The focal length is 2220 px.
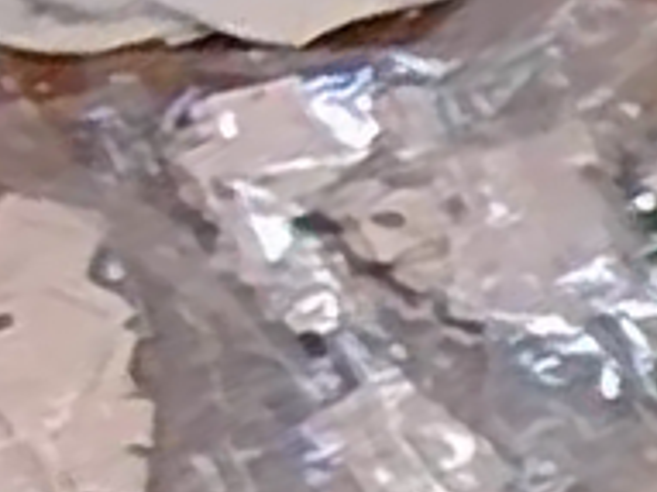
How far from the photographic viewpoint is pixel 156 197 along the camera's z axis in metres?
1.039

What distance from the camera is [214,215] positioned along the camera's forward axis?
103.4 cm

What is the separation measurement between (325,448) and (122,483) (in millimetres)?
85

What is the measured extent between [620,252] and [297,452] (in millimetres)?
185

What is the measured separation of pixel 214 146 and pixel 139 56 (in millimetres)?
87

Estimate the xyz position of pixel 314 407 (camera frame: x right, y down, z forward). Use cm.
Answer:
(-0.6, 6.8, 93.4)

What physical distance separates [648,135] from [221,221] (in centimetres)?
22.0

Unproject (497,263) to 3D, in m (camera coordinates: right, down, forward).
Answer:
(0.077, 0.008, 1.014)

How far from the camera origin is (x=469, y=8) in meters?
1.164

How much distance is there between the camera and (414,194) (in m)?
1.053

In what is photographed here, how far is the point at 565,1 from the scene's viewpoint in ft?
3.755

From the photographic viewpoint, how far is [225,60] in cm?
113.4

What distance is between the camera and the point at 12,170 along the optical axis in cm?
105.2

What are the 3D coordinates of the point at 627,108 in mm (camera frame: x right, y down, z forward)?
(149, -69, 1106)

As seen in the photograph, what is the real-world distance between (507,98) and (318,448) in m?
0.268

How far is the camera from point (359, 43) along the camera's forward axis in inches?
44.93

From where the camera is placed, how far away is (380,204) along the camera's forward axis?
1.047 m
